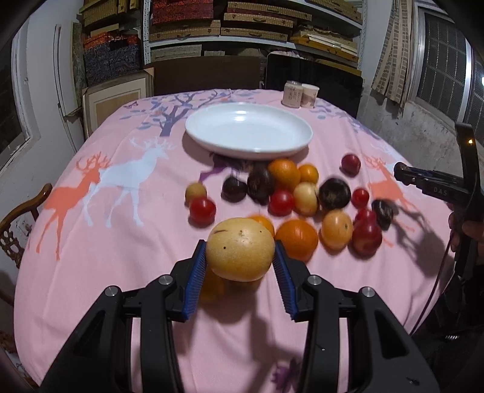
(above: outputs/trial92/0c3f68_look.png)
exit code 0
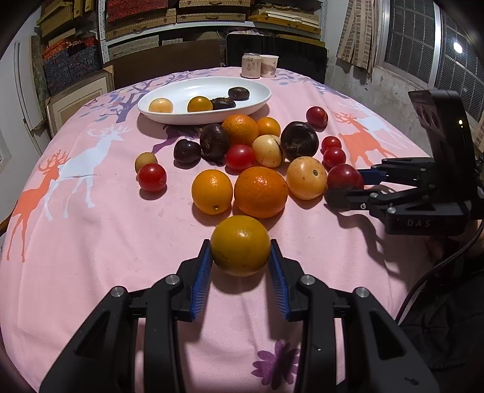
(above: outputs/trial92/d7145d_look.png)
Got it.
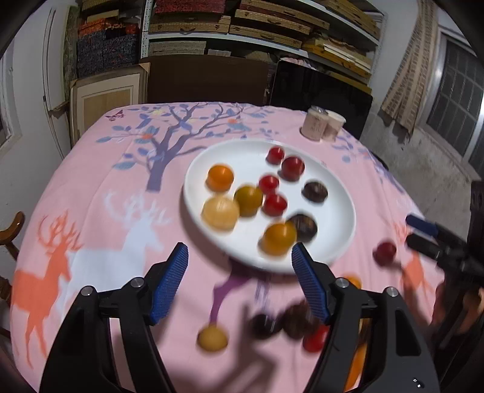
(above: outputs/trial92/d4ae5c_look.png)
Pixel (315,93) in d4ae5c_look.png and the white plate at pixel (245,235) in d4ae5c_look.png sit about 138.7 cm from each other.
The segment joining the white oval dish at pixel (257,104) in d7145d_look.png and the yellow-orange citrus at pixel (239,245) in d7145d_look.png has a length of 23.3 cm.
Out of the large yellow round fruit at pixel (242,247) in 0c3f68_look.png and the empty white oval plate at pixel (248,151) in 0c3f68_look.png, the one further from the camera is the empty white oval plate.
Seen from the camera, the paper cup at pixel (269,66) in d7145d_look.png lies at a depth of 51.7 cm.
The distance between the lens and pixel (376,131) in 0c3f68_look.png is 134.9 cm.
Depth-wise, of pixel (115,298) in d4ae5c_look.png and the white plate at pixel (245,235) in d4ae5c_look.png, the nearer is pixel (115,298) in d4ae5c_look.png.
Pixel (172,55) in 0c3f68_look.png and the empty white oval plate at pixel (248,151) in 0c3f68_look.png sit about 139.3 cm from each other.
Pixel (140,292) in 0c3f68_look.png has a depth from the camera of 6.5 cm.
